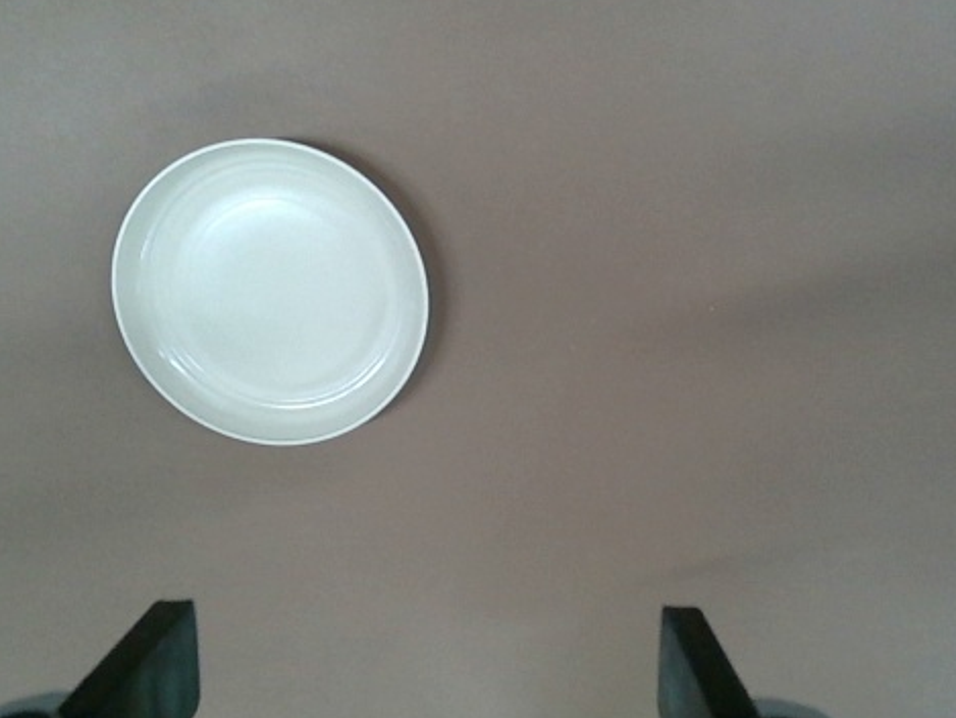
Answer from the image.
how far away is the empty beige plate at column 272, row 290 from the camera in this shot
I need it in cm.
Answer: 51.0 centimetres
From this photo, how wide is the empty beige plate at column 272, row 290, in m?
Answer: 0.199 metres
